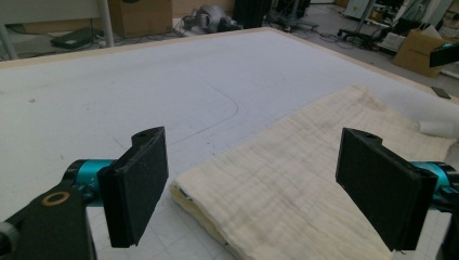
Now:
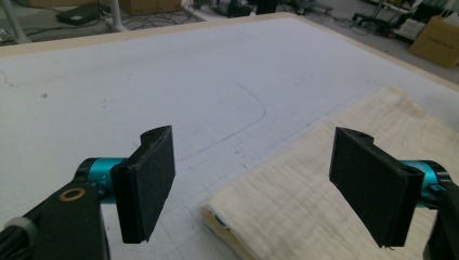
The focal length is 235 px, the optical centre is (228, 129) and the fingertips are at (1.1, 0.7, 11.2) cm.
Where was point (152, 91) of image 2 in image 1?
[133, 95]
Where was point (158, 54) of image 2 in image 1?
[141, 65]
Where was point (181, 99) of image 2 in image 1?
[160, 101]
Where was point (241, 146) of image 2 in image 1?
[213, 138]
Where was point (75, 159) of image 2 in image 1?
[59, 152]
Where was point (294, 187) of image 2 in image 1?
[255, 167]
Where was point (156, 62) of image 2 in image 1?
[139, 71]
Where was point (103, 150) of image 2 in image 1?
[85, 144]
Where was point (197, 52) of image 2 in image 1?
[178, 62]
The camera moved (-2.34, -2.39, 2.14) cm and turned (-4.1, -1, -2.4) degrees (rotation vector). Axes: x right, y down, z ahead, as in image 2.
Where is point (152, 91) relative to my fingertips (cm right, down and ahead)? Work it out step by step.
Same point in image 1: (133, 95)
Lens distortion: small
Corrected for the turn = (133, 95) rotated by (4.1, 1, 2.4) degrees = (138, 74)
Parallax in y = 74 - 91 = -17 px
Pixels from centre = 74 - 129 = -55 px
Depth = (focal length * move down - pixels from centre * move ahead) / parallax = (235 * (-2.39) - (-55) * 2.14) / (-17) = (-561.65 - (-117.7)) / (-17) = -443.95 / (-17) = 26.1 cm
Right of the camera = (x - centre x) * depth / focal length = (152 - 228) * 26.1 / 235 = -8.4 cm
Down from the camera = (y - centre y) * depth / focal length = (91 - 129) * 26.1 / 235 = -4.2 cm
From the fingertips = (right, down, depth) - fingertips = (-8.4, -4.2, 26.1) - (1.1, 0.7, 11.2) = (-9.5, -4.9, 14.9) cm
If I closed now, would that point be between the fingertips? no
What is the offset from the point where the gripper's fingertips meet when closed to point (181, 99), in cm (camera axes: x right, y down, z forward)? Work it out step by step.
Same point in image 1: (160, 101)
Lens distortion: small
Corrected for the turn = (160, 101) rotated by (4.1, 1, 2.4) degrees = (165, 81)
Parallax in y = 81 - 99 = -18 px
Pixels from centre = 81 - 129 = -48 px
Depth = (focal length * move down - pixels from centre * move ahead) / parallax = (235 * (-2.39) - (-48) * 2.14) / (-18) = (-561.65 - (-102.72)) / (-18) = -458.93 / (-18) = 25.5 cm
Right of the camera = (x - centre x) * depth / focal length = (181 - 228) * 25.5 / 235 = -5.1 cm
Down from the camera = (y - centre y) * depth / focal length = (99 - 129) * 25.5 / 235 = -3.3 cm
From the fingertips = (right, down, depth) - fingertips = (-5.1, -3.3, 25.5) - (1.1, 0.7, 11.2) = (-6.2, -4.0, 14.3) cm
If I closed now, would that point be between the fingertips? no
